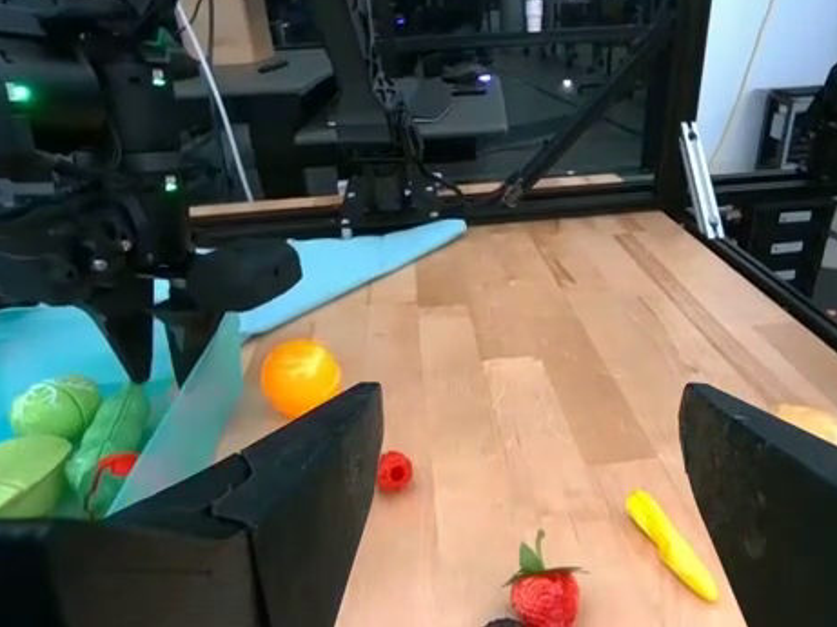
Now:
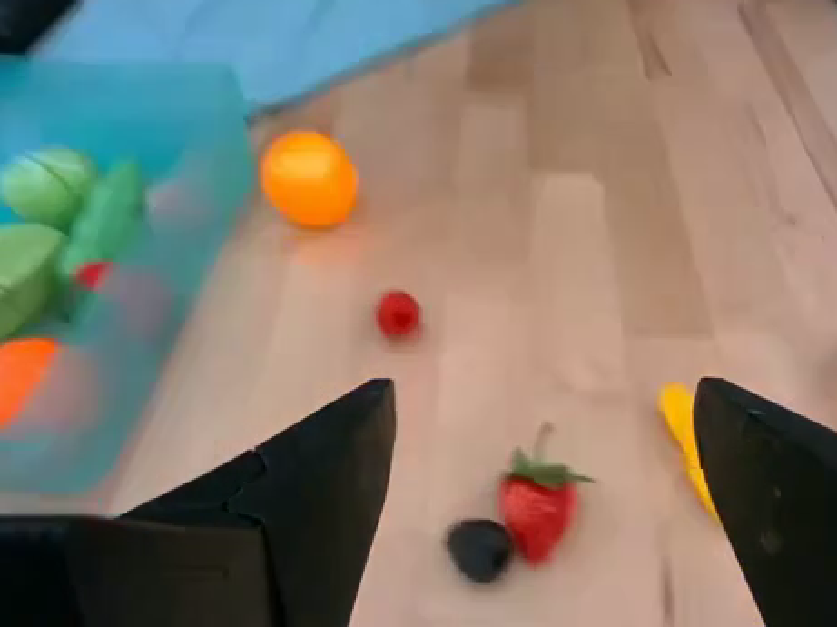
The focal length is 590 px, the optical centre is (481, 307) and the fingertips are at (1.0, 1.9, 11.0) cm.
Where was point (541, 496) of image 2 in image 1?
[548, 582]
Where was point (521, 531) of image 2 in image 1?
[535, 619]
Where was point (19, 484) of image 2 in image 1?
out of view
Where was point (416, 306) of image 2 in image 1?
[409, 462]
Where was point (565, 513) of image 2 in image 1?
[571, 599]
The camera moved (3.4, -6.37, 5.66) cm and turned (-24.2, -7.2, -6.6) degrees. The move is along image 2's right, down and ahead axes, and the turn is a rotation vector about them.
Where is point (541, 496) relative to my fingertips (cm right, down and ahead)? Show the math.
In image 1: (548, 582)
Lens distortion: small
With the camera's turn undone = (548, 582) rotated by (24.2, 7.2, 6.6) degrees = (599, 327)
Disparity in y = 327 - 496 = -169 px
Pixels from centre = 327 - 307 = 20 px
Depth = (focal length · move down - pixels from centre · move ahead) / disparity = (590 · (-6.37) - 20 · 5.66) / (-169) = (-3758.3 - 113.2) / (-169) = -3871.5 / (-169) = 22.9 cm
Right of the camera = (x - centre x) · depth / focal length = (541 - 481) · 22.9 / 590 = 2.3 cm
Down from the camera = (y - centre y) · depth / focal length = (496 - 307) · 22.9 / 590 = 7.3 cm
Offset = (right, down, depth) - fingertips = (2.3, 7.3, 22.9) - (1.0, 1.9, 11.0) = (1.3, 5.4, 11.9) cm
Between the fingers? no
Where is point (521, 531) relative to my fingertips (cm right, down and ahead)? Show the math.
In image 1: (535, 619)
Lens distortion: small
With the camera's turn undone = (535, 619) rotated by (24.2, 7.2, 6.6) degrees = (582, 355)
Disparity in y = 355 - 531 = -176 px
Pixels from centre = 355 - 307 = 48 px
Depth = (focal length · move down - pixels from centre · move ahead) / disparity = (590 · (-6.37) - 48 · 5.66) / (-176) = (-3758.3 - 271.68) / (-176) = -4029.98 / (-176) = 22.9 cm
Right of the camera = (x - centre x) · depth / focal length = (521 - 481) · 22.9 / 590 = 1.6 cm
Down from the camera = (y - centre y) · depth / focal length = (531 - 307) · 22.9 / 590 = 8.7 cm
Offset = (right, down, depth) - fingertips = (1.6, 8.7, 22.9) - (1.0, 1.9, 11.0) = (0.6, 6.8, 11.9) cm
Between the fingers? no
